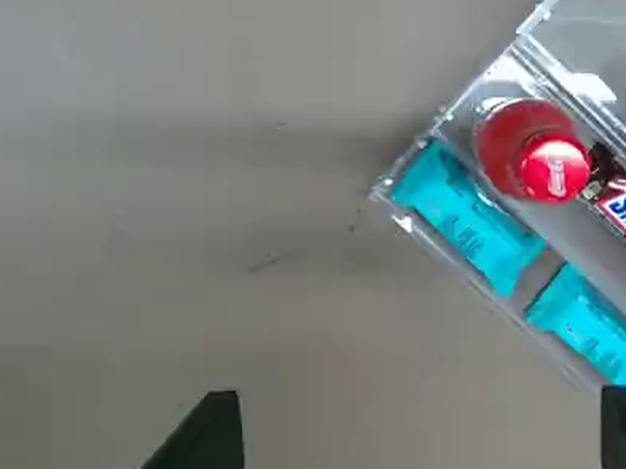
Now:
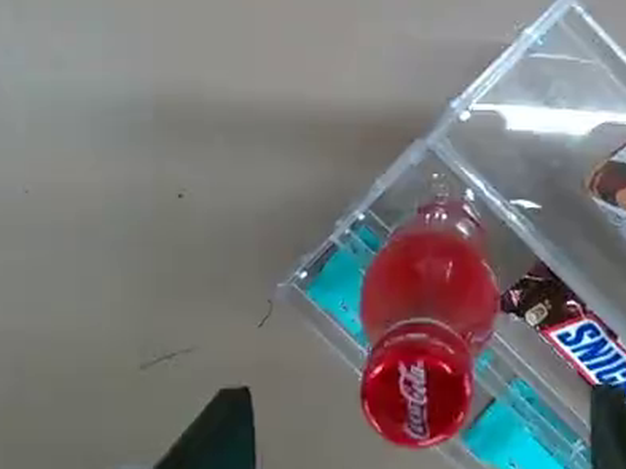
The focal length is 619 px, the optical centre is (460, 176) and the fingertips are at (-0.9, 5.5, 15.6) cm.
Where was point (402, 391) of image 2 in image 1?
[547, 164]
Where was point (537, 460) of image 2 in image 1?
[590, 324]
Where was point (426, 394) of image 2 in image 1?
[562, 164]
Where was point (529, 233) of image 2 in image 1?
[592, 114]
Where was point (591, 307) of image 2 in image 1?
out of view
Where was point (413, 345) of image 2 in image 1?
[550, 137]
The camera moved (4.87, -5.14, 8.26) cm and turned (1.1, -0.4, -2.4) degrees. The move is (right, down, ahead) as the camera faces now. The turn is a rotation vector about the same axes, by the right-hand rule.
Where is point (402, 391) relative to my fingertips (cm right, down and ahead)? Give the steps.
In image 1: (547, 164)
Lens distortion: small
With the camera's turn undone = (547, 164) rotated by (-1.1, 0.4, 2.4) degrees = (552, 180)
Disparity in y = 180 - 391 = -211 px
Pixels from centre = 180 - 176 = 4 px
Depth = (focal length * move down - pixels from centre * move ahead) / disparity = (619 * (-5.14) - 4 * 8.26) / (-211) = (-3181.66 - 33.04) / (-211) = -3214.7 / (-211) = 15.2 cm
Right of the camera = (x - centre x) * depth / focal length = (402 - 460) * 15.2 / 619 = -1.4 cm
Down from the camera = (y - centre y) * depth / focal length = (391 - 176) * 15.2 / 619 = 5.3 cm
Offset = (right, down, depth) - fingertips = (-1.4, 5.3, 15.2) - (-0.9, 5.5, 15.6) = (-0.5, -0.2, -0.4) cm
Is that point where the fingertips would close? yes
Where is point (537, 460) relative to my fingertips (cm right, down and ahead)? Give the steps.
In image 1: (590, 324)
Lens distortion: small
With the camera's turn undone = (590, 324) rotated by (-1.1, 0.4, 2.4) degrees = (589, 342)
Disparity in y = 342 - 460 = -118 px
Pixels from centre = 342 - 176 = 166 px
Depth = (focal length * move down - pixels from centre * move ahead) / disparity = (619 * (-5.14) - 166 * 8.26) / (-118) = (-3181.66 - 1371.16) / (-118) = -4552.82 / (-118) = 38.6 cm
Right of the camera = (x - centre x) * depth / focal length = (537 - 460) * 38.6 / 619 = 4.8 cm
Down from the camera = (y - centre y) * depth / focal length = (460 - 176) * 38.6 / 619 = 17.7 cm
Offset = (right, down, depth) - fingertips = (4.8, 17.7, 38.6) - (-0.9, 5.5, 15.6) = (5.7, 12.2, 23.0) cm
Is that point where the fingertips would close? no
